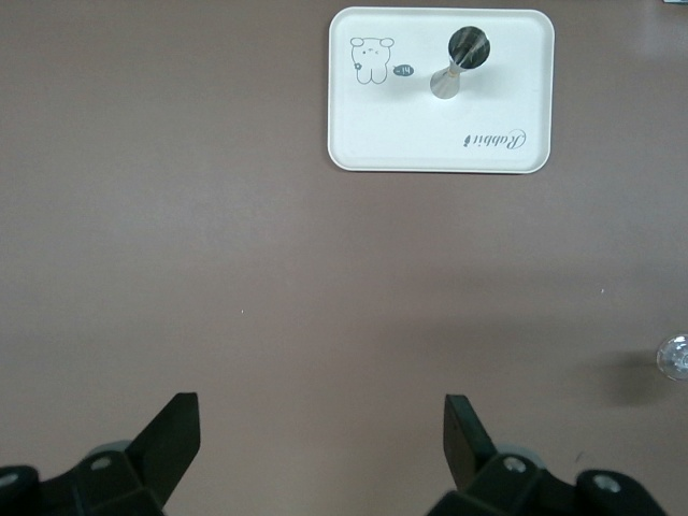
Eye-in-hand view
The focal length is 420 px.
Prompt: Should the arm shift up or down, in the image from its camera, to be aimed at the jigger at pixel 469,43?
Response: up

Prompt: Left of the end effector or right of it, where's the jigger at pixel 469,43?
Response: right

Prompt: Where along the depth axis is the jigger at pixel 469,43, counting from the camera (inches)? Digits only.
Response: 18.0

